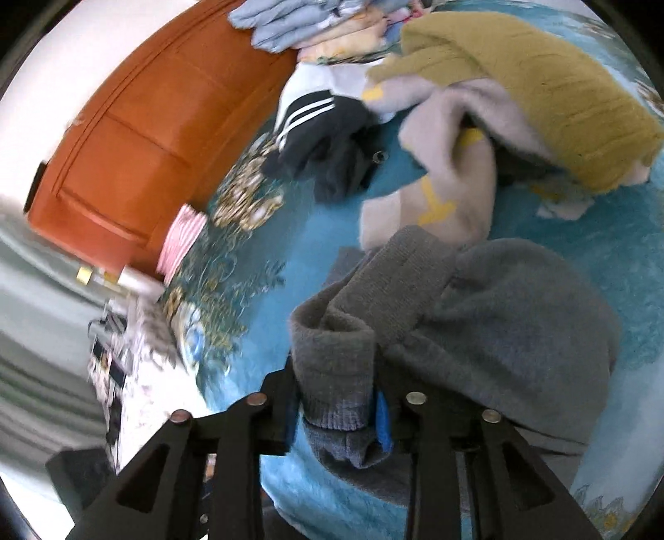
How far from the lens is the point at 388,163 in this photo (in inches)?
12.82

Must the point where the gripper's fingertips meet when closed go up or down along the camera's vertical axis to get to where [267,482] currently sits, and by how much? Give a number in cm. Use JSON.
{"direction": "down", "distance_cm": 21.1}

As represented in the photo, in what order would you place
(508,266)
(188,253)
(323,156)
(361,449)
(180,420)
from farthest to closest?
(188,253) → (323,156) → (508,266) → (361,449) → (180,420)

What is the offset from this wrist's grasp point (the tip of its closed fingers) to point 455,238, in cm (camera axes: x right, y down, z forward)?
(11.5, -8.1, 8.7)

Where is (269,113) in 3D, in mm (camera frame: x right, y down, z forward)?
(-223, -622, 746)

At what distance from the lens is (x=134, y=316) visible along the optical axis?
21.80 inches

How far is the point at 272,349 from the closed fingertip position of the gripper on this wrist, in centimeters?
21.0

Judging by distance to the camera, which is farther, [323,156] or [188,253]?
[188,253]

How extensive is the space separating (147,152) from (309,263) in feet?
2.172

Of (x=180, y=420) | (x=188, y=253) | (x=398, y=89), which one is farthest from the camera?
(x=188, y=253)

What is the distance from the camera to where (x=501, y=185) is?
8.59 inches

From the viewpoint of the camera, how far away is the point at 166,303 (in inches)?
23.88

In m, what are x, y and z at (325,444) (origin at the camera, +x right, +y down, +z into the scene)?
(-0.002, 0.067, 0.093)

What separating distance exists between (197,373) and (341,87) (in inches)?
21.13

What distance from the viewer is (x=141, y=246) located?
625 mm

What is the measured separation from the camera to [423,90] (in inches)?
7.73

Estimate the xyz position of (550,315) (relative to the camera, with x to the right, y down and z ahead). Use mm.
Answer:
(133, 18, 112)

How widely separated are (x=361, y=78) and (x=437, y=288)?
0.329 metres

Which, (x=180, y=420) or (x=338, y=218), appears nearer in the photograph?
(x=180, y=420)

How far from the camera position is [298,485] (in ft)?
0.725

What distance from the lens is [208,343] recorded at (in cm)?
41.4

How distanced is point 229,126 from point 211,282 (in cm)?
56.1

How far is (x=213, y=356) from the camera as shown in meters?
0.394

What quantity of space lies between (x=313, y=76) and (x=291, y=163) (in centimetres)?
14.9

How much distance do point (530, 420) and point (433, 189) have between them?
0.749 feet

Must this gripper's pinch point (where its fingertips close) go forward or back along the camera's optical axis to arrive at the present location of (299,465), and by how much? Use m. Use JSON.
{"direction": "forward", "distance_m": 0.101}
